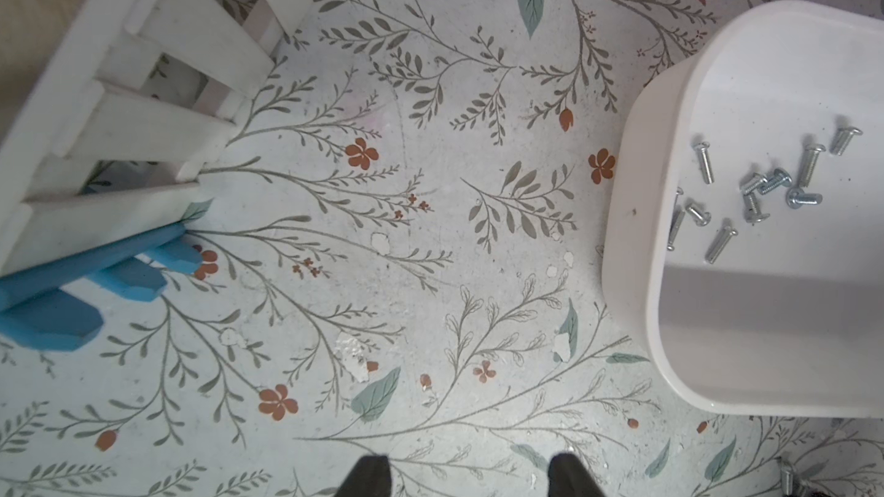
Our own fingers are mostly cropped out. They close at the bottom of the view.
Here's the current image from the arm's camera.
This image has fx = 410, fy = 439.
* **the slatted crate seen at [125, 87] side-to-side offset from the fingertips:** Left 89 mm.
* **wrist image vertical delta from the gripper axis to the slatted crate seen at [125, 87]:** Up 74 mm.
